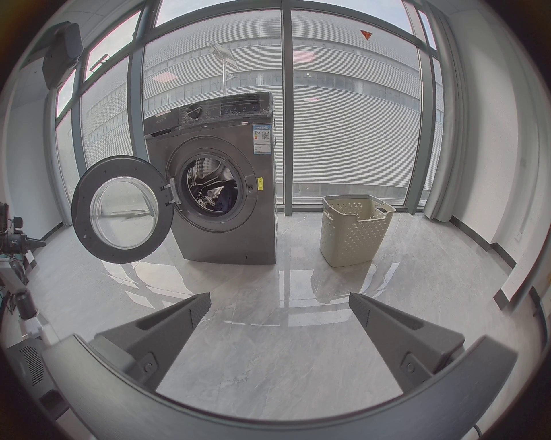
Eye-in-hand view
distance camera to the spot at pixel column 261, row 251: 77.8 centimeters
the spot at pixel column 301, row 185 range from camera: 137.9 centimeters
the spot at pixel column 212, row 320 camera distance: 54.0 centimeters
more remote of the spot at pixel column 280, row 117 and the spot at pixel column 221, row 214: The spot at pixel column 280, row 117
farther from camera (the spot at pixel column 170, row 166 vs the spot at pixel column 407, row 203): The spot at pixel column 407, row 203
